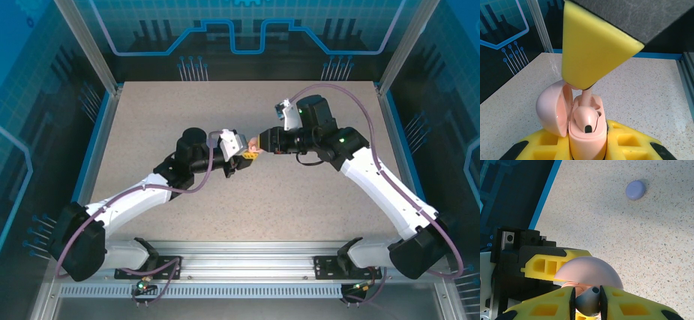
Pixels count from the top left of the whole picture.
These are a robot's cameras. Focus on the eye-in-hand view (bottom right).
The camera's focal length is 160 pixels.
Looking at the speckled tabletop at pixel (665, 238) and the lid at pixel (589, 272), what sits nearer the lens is the lid.
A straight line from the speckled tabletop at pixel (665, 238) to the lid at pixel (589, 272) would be 27.8 cm long.
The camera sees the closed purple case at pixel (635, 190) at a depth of 38.4 cm.
